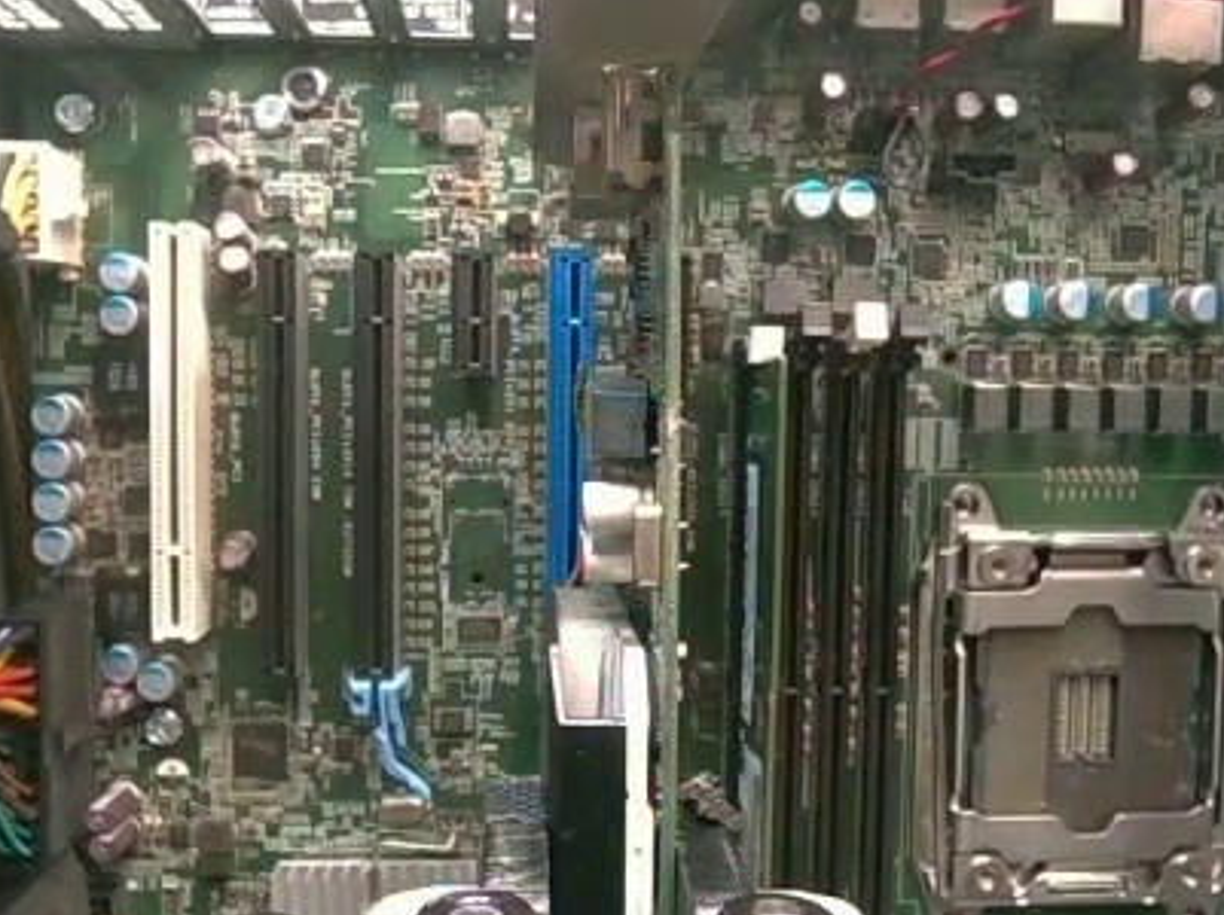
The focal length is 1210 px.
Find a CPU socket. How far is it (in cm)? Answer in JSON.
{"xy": [1085, 654], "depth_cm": 26.4}
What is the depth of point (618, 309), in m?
0.259
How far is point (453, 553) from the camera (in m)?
0.261
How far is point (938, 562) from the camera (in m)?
0.253
